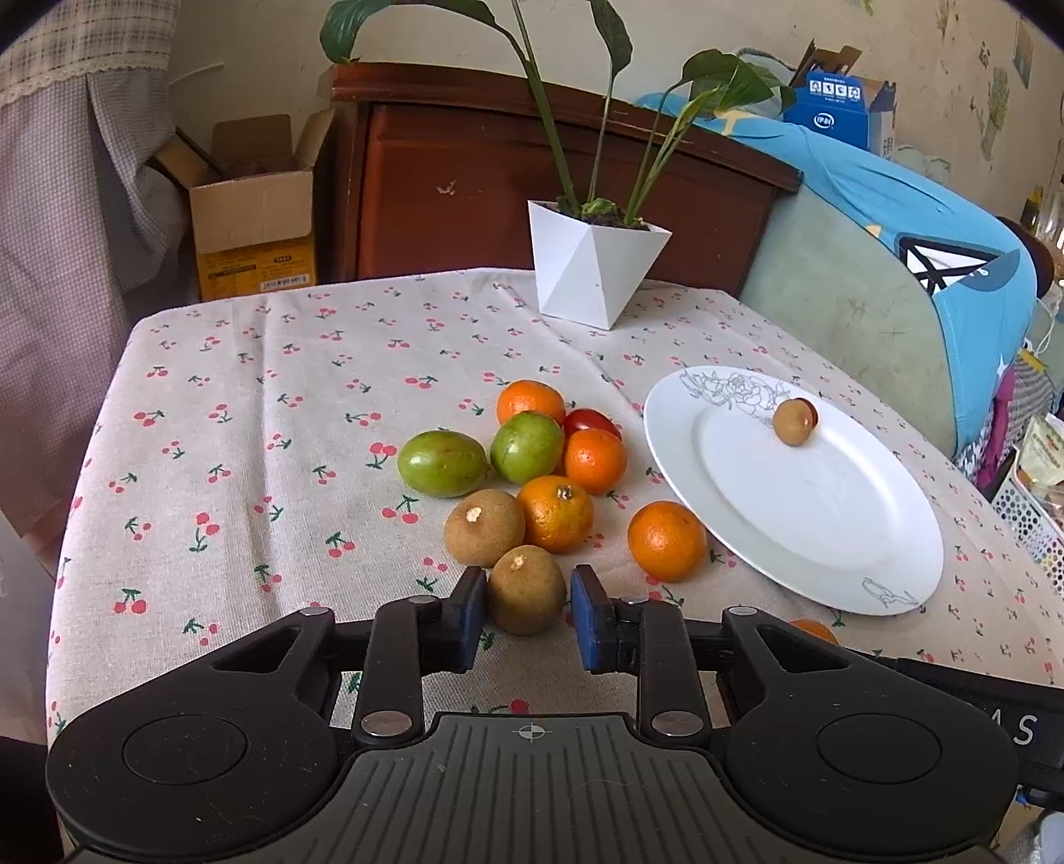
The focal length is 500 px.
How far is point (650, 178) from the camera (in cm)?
32.8
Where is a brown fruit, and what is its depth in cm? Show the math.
Location: (485, 526)
Endpoints: (451, 554), (516, 501)
Apparent size = √((516 − 451)² + (554 − 501)²) = 84 px
True size ≈ 2.9 cm
Distance from the camera = focal length × true size / apparent size = 500 × 2.9 / 84 = 17.3 cm
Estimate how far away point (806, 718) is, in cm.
5.6
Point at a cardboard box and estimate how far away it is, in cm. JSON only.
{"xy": [253, 214], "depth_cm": 37.4}
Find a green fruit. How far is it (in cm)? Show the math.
Location: (441, 463)
Endpoints: (398, 463), (487, 463)
Apparent size = 487 − 398 = 89 px
True size ≈ 3.6 cm
Distance from the camera = focal length × true size / apparent size = 500 × 3.6 / 89 = 20.2 cm
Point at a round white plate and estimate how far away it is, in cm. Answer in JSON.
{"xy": [829, 517], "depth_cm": 23.7}
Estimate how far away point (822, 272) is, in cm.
45.7
